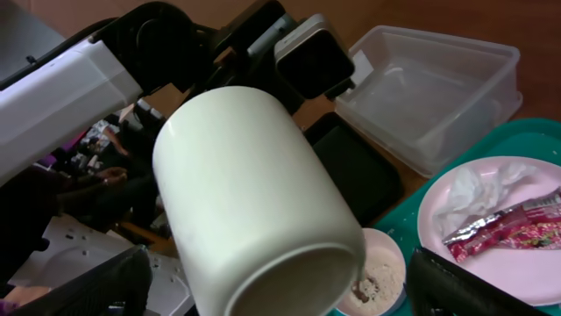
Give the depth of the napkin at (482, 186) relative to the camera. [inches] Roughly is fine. 14 inches
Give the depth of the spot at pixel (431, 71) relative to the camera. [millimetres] 558 millimetres
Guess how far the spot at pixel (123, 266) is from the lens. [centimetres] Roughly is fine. 8 centimetres
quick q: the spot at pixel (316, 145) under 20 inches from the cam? Nope
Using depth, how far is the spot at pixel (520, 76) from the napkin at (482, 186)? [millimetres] 221 millimetres
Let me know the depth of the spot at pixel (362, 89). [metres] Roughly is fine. 0.66 metres
